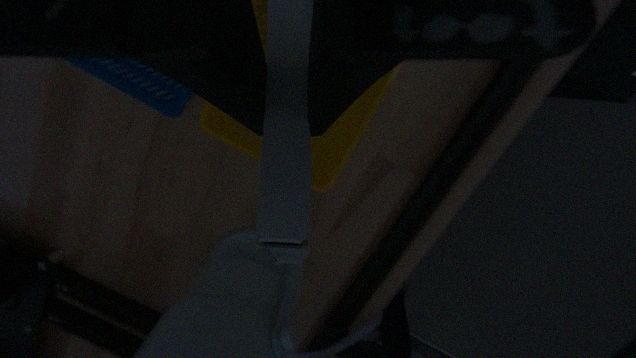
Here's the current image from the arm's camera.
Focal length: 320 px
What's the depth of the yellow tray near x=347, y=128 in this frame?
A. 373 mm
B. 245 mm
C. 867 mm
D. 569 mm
B.
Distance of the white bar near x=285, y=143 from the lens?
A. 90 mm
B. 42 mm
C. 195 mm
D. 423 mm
A.
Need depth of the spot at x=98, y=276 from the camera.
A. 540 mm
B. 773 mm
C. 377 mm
C.
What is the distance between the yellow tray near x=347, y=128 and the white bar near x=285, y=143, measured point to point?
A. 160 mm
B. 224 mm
A.
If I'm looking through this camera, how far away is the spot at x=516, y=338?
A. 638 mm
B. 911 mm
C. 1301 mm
C.
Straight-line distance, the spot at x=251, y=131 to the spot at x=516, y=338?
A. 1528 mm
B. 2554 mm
A.
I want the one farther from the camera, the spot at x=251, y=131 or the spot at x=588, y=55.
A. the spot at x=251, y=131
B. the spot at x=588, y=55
B.
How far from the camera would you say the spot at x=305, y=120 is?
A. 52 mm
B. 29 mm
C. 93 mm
C.
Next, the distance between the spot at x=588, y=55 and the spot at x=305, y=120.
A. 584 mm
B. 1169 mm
A.
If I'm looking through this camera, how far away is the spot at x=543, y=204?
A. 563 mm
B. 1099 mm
B.
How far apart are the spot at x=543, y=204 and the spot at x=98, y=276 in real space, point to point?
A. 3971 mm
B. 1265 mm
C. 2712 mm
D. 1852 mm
B.
